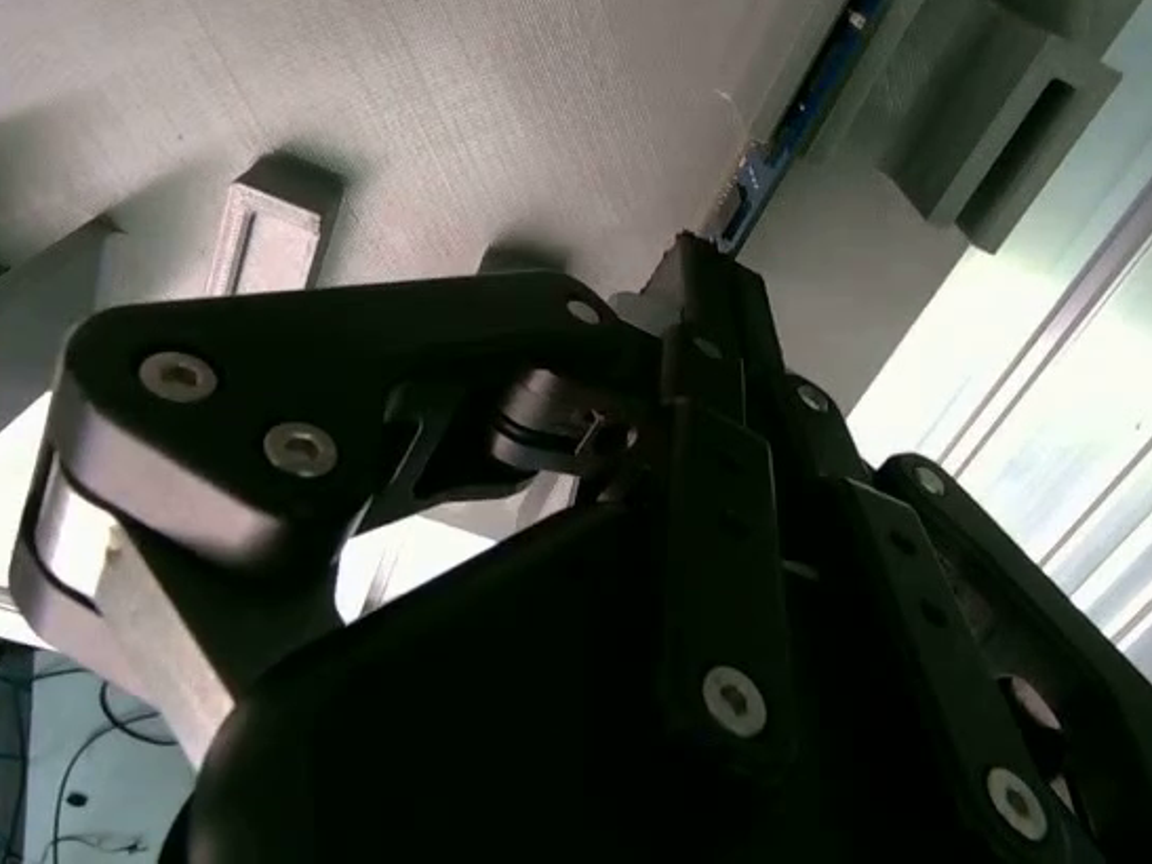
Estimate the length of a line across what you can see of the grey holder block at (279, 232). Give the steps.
True span ≈ 1.9 cm
Opposite edges: (222, 218), (326, 244)
Span in pixels = √((326 - 222)² + (244 - 218)²) = 107 px
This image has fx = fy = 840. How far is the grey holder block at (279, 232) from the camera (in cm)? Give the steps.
Depth = focal length · true span / span in pixels = 840 · 1.9 / 107 = 14.9 cm
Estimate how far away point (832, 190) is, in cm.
16.6
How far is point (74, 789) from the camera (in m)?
1.451
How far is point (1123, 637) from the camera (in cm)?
24.0
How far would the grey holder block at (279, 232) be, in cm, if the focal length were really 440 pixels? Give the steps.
Depth = focal length · true span / span in pixels = 440 · 1.9 / 107 = 7.8 cm
